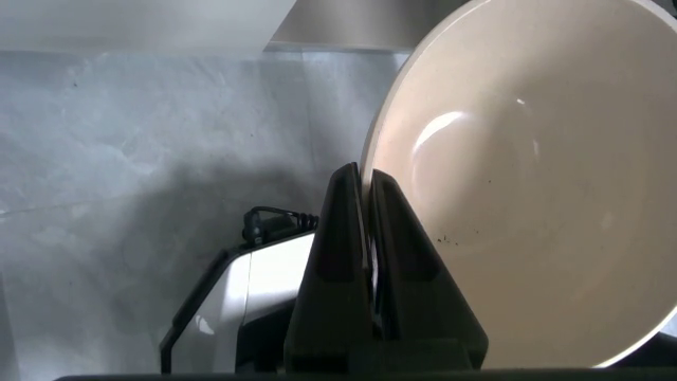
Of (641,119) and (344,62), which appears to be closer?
(641,119)

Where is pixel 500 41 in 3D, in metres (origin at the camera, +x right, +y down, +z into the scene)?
(0.066, -0.061, 0.135)

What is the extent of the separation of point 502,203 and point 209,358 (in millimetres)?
457

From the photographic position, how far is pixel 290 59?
71.9 centimetres

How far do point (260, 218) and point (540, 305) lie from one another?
432 millimetres

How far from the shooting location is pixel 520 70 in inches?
5.71

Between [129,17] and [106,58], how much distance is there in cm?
27.2

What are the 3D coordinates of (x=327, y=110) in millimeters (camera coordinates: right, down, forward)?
(-17, -187, 765)

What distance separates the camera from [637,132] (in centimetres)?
14.0

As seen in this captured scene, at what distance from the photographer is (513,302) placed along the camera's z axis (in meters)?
0.15

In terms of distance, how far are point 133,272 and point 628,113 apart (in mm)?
707

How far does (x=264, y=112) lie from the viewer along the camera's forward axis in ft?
2.32

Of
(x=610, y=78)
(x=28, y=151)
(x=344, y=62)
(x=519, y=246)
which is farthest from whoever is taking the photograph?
(x=344, y=62)

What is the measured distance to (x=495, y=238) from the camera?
16.6 centimetres

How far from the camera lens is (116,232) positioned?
23.90 inches

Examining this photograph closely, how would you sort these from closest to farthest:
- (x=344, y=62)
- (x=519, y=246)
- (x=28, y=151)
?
(x=519, y=246) → (x=28, y=151) → (x=344, y=62)

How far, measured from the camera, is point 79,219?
1.912 ft

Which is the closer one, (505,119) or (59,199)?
(505,119)

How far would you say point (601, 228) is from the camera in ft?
0.50

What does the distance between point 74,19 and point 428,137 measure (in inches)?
15.84

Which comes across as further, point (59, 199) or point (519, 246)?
point (59, 199)

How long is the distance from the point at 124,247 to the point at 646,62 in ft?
2.33

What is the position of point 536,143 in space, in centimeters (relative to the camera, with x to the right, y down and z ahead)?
(9.5, -2.4, 16.0)
